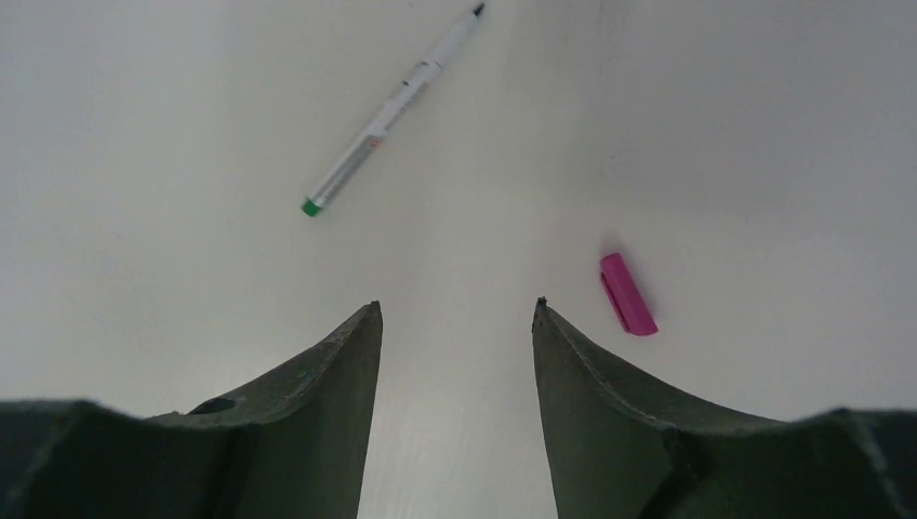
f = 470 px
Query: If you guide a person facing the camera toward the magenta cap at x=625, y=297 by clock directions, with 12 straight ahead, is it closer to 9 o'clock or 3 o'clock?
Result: 9 o'clock.
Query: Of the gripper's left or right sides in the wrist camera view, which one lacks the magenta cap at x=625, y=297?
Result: Left.
